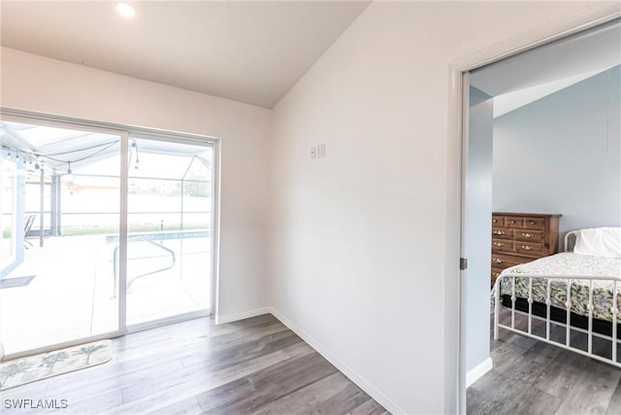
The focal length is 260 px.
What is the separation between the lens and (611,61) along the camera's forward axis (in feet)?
5.05

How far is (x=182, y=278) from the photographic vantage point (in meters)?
3.41

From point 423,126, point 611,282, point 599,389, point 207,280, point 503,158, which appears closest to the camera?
point 423,126

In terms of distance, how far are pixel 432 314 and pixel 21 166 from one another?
3527 millimetres

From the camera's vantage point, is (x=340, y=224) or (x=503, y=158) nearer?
(x=340, y=224)

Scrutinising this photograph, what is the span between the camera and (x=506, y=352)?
2.42m

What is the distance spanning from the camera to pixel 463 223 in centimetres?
152

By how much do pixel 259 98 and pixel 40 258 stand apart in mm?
2696

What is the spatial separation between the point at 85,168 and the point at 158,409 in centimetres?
229

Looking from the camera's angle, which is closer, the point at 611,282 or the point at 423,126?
the point at 423,126

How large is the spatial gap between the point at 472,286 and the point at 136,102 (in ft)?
11.3

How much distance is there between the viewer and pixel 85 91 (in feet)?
7.81

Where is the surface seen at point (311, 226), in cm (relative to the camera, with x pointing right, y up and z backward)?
(1, -20, -269)

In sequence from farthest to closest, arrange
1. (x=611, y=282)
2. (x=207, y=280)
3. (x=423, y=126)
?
(x=207, y=280), (x=611, y=282), (x=423, y=126)

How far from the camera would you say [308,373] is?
219cm

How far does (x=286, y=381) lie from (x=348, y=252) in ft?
3.72

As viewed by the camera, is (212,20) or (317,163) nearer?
(212,20)

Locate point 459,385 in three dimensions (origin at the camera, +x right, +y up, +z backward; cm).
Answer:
(87, -104, -154)

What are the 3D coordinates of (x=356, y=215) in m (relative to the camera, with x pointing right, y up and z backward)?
(0.37, -0.06, -2.13)

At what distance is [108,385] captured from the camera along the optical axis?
2.01 m

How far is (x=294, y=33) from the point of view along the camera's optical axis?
7.30 feet

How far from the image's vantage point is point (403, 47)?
1756 mm

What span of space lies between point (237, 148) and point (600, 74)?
4.89 m
